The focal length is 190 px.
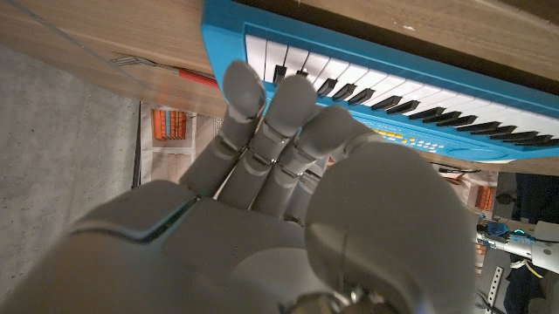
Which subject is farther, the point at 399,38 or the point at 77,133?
the point at 77,133

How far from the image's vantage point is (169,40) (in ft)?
0.77

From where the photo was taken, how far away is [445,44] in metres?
0.15

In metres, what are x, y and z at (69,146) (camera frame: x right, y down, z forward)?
(-0.616, -0.048, 0.560)

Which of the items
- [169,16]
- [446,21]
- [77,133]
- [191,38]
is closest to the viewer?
[446,21]

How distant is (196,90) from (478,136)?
0.49 meters

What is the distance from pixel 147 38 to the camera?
0.24 m

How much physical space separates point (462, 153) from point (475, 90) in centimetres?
18.5

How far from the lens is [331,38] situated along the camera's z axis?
0.14 meters

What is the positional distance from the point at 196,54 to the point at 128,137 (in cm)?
76.2

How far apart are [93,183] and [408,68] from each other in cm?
91.9

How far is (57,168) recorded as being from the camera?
21.07 inches

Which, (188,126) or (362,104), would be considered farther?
(188,126)

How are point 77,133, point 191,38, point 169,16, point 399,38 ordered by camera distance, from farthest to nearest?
point 77,133, point 191,38, point 169,16, point 399,38

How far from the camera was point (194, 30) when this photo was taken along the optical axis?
20.3cm

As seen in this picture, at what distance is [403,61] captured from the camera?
0.15 meters

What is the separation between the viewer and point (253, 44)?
0.15 meters

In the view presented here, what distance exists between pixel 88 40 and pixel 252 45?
0.987 feet

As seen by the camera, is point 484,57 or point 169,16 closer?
point 484,57

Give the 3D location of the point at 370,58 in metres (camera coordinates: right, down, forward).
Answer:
(0.067, -0.074, 0.148)

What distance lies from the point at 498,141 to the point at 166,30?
1.353 feet

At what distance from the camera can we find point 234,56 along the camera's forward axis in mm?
161

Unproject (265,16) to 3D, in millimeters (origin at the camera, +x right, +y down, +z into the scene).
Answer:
(-12, -97, 138)
